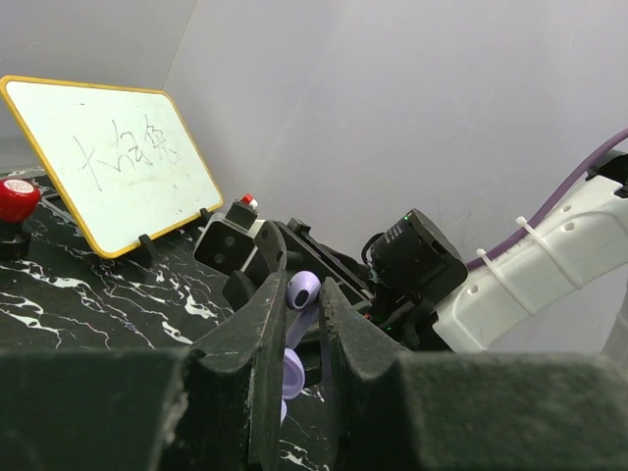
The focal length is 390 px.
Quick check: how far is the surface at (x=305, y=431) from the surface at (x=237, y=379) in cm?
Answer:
38.8
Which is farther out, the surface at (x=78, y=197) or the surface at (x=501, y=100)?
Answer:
surface at (x=501, y=100)
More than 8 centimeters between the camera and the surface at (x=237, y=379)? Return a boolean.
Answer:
false
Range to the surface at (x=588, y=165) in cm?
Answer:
31.8
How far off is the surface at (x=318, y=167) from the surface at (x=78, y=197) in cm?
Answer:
37.6
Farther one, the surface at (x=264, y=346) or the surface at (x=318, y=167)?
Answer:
surface at (x=318, y=167)
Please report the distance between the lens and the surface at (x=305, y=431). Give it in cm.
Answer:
39.2
